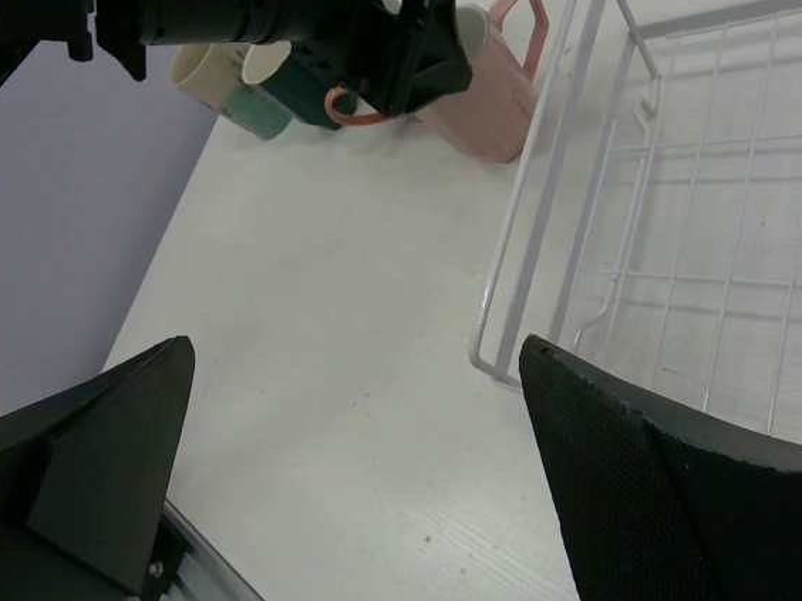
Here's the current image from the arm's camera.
Compared with the jaws, is the rack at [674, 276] on the left or the right?
right

The pink mug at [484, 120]: how far in front of the fingers, along the direction the hand points in mm? Leave out the unit.
263

Teleop check — nudging the hand 200 millimeters forward, would it still be short of the rack? Reply YES or NO.
NO

The pink mug — left of the gripper or not? Reply YES or NO.
NO

